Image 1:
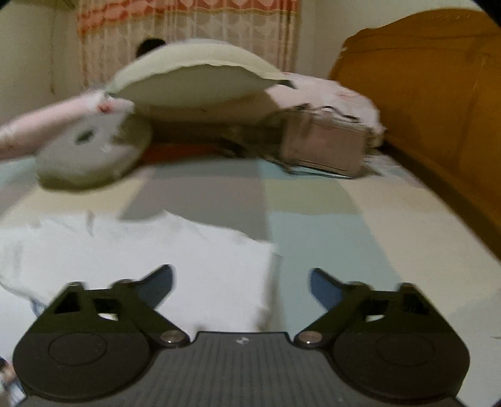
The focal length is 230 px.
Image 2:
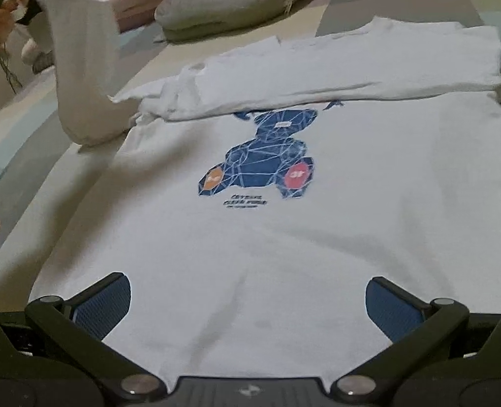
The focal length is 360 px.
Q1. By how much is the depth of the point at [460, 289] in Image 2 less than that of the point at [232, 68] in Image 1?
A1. 25.4 cm

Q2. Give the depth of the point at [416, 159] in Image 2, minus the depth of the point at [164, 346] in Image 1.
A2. 19.4 cm

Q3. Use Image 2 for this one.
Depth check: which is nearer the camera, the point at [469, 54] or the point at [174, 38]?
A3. the point at [469, 54]

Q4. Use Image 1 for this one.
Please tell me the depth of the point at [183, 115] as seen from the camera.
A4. 59.4 cm

